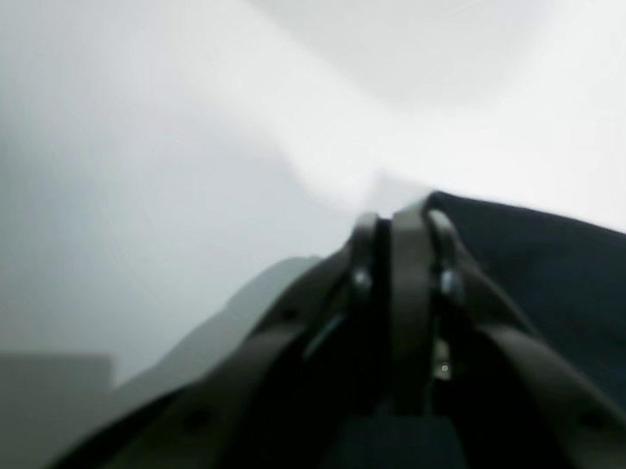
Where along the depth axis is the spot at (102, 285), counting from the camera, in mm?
155 mm
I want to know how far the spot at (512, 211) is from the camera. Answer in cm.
15.1 cm
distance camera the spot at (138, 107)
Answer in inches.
6.7 in
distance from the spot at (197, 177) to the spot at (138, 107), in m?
0.032 m
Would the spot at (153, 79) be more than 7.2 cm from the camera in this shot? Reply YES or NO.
YES
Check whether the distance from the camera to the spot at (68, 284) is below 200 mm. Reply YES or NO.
YES
